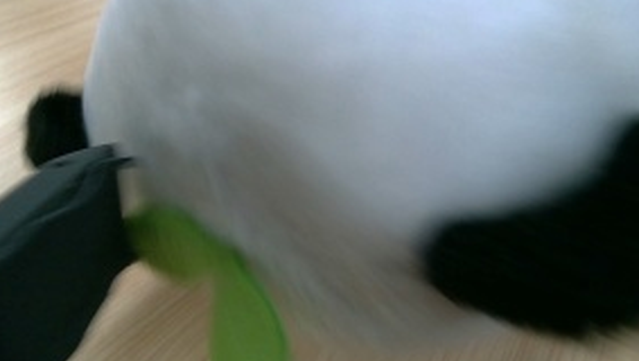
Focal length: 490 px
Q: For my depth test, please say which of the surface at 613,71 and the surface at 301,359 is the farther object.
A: The surface at 301,359 is the farther one.
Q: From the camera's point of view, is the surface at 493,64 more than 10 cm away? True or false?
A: False
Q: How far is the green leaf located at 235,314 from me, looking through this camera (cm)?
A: Maybe 9.2 cm.
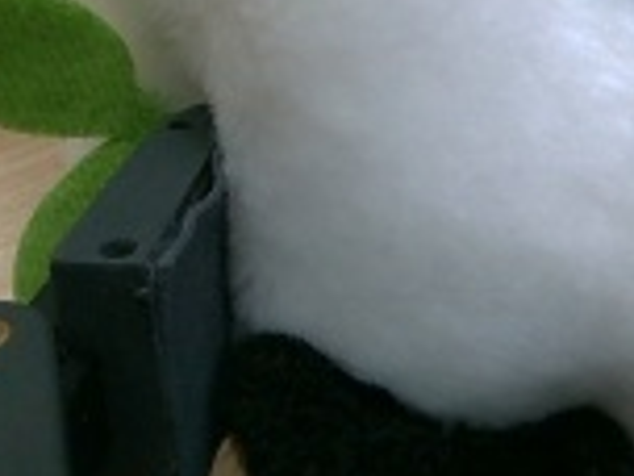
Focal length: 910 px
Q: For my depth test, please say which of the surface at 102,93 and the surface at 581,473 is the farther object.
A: The surface at 102,93 is the farther one.
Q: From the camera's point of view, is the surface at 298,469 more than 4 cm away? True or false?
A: True
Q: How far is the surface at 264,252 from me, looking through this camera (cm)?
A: Maybe 8.9 cm.
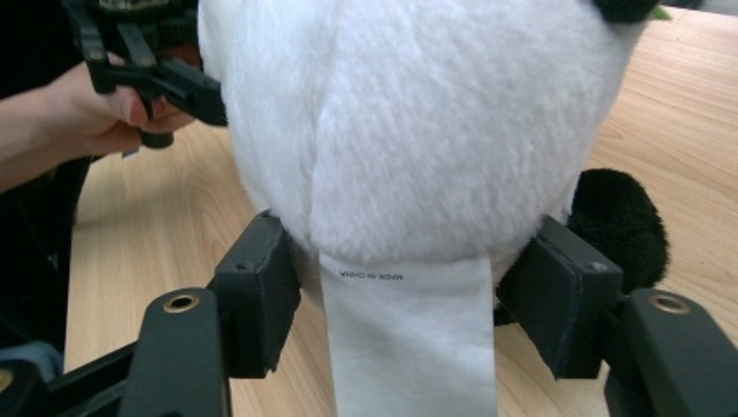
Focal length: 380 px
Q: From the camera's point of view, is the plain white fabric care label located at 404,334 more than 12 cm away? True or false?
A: False
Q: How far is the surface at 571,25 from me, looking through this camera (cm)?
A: Maybe 6.2 cm.
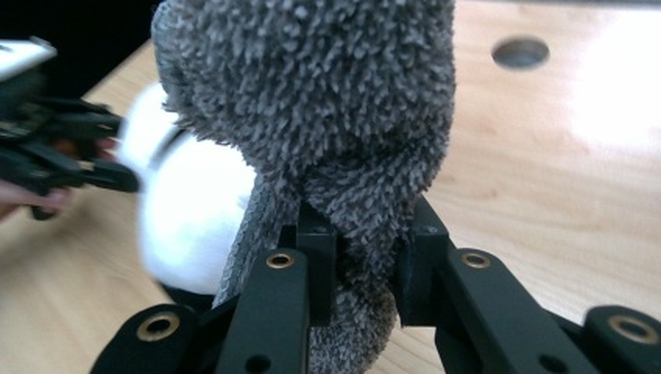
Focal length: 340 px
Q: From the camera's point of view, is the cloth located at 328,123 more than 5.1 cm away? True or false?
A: True
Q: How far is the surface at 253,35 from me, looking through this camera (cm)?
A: Maybe 6.5 cm.
